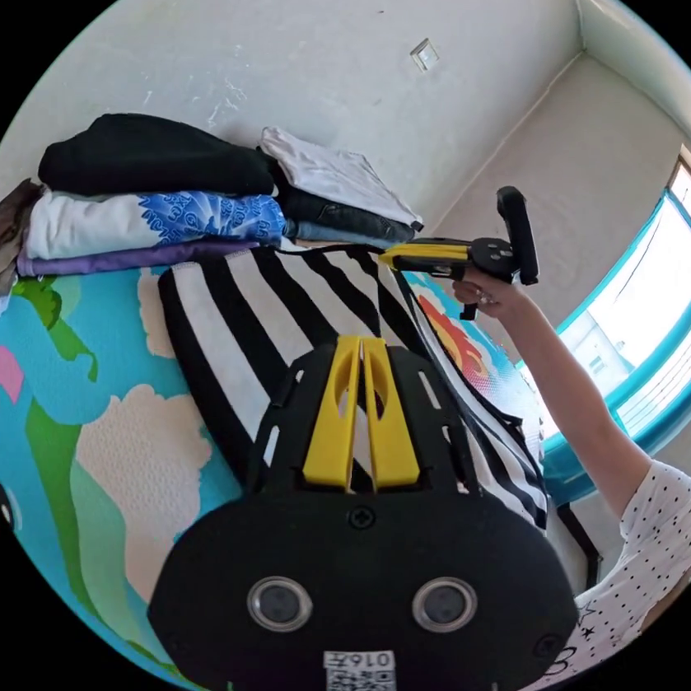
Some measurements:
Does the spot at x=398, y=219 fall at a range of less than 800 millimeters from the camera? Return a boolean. True
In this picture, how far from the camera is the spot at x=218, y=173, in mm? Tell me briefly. Measured from the camera, the spot at x=218, y=173 is 261 millimeters away.
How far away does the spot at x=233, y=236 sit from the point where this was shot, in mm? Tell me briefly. The z-distance from the camera to the spot at x=233, y=236 is 312 millimeters.
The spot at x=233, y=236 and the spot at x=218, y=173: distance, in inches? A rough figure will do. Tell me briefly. The Euclidean distance from the spot at x=233, y=236 to the spot at x=218, y=173 measures 4 inches.
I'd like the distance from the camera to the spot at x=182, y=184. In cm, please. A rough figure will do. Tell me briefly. The spot at x=182, y=184 has a depth from the camera of 23 centimeters.
